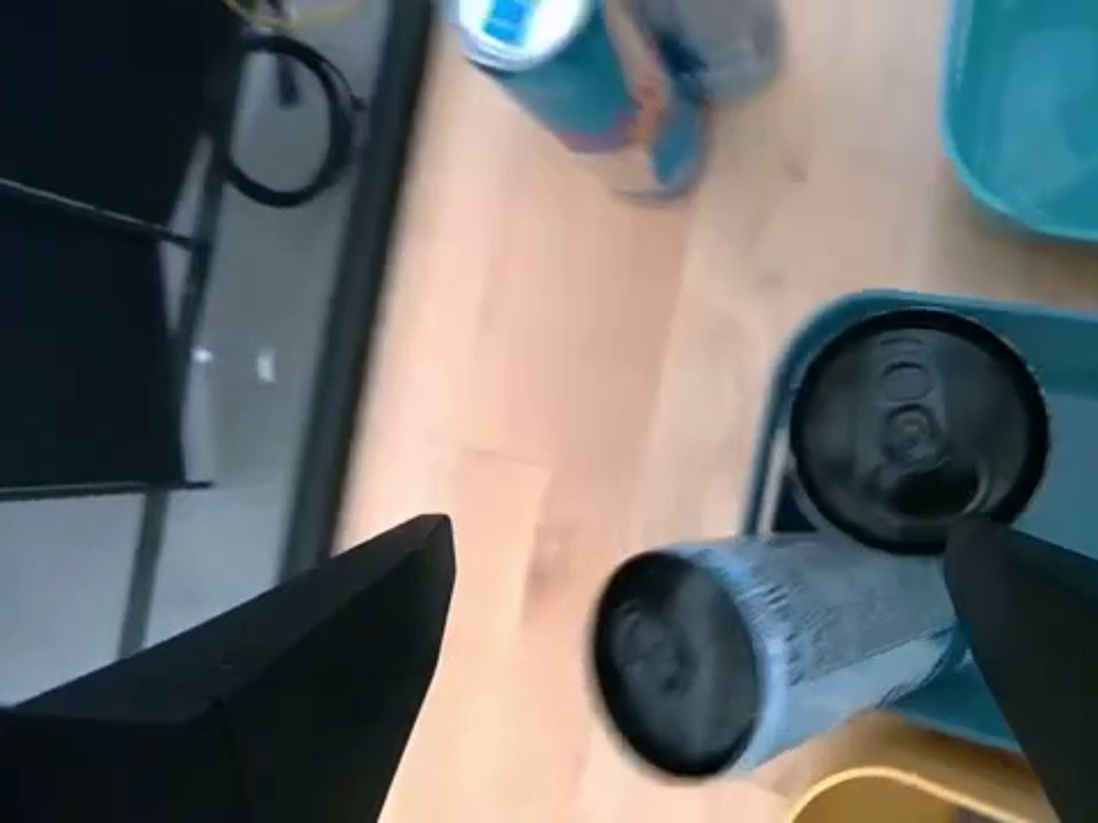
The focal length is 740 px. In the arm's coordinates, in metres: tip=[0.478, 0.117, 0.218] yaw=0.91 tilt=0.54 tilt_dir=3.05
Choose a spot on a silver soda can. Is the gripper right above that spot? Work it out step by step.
Silver soda can: at (762, 632)
Spot straight below the gripper: (794, 525)
Offset right in the image ~ -0.003 m
Offset up in the image ~ -0.022 m
Image right, in the arm's axes = (cos(yaw), sin(yaw)) = (cos(0.91), sin(0.91)) = (0.614, 0.790)
Image up, in the arm's axes = (-sin(yaw), cos(yaw)) = (-0.790, 0.614)
Move = offset right * image right + offset up * image up = -0.003 * (0.614, 0.790) + (-0.022) * (-0.790, 0.614) = (0.016, -0.016) m
Goal = tip + move = (0.478, 0.117) + (0.016, -0.016) = (0.494, 0.101) m
Distance to move = sqrt(0.016**2 + (-0.016)**2) = 0.023 m
Lined up (within 0.02 m)? 0.023 >= 0.02, so no
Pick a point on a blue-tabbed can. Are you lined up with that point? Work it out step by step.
Blue-tabbed can: at (563, 49)
Spot straight below the gripper: (794, 525)
Offset right in the image ~ -0.064 m
Offset up in the image ~ 0.140 m
Image right, in the arm's axes = (cos(yaw), sin(yaw)) = (cos(0.91), sin(0.91)) = (0.614, 0.790)
Image up, in the arm's axes = (-sin(yaw), cos(yaw)) = (-0.790, 0.614)
Move = offset right * image right + offset up * image up = -0.064 * (0.614, 0.790) + 0.140 * (-0.790, 0.614) = (-0.150, 0.035) m
Goal = tip + move = (0.478, 0.117) + (-0.150, 0.035) = (0.328, 0.152) m
Distance to move = sqrt((-0.150)**2 + 0.035**2) = 0.154 m
Lined up (within 0.02 m)? 0.154 >= 0.02, so no
